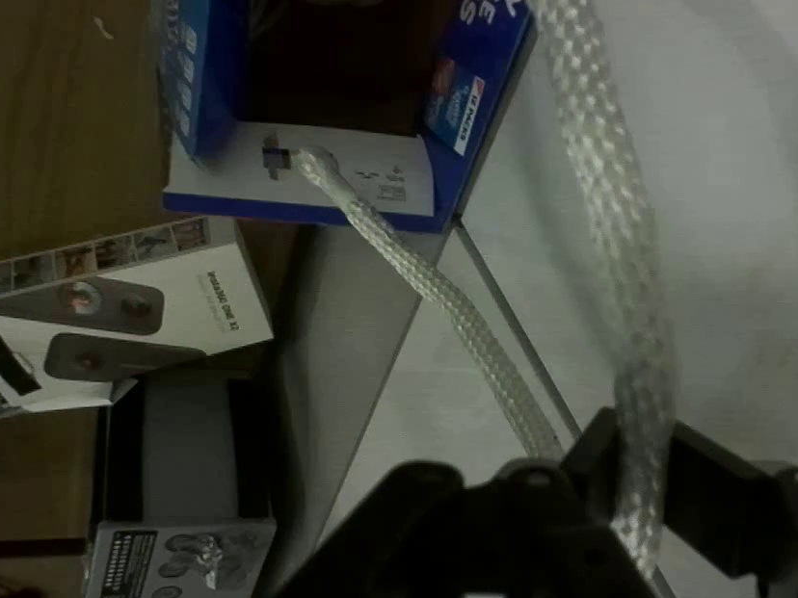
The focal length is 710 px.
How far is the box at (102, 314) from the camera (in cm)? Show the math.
Actual size ≈ 13.9 cm
Endpoints: (86, 242), (120, 394)
Size in pixels = √((120 - 86)² + (394 - 242)²) = 156 px
Depth = focal length × actual size / size in pixels = 710 × 13.9 / 156 = 63.3 cm
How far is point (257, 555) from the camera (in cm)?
62.8
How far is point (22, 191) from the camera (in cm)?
57.1
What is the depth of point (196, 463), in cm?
63.4
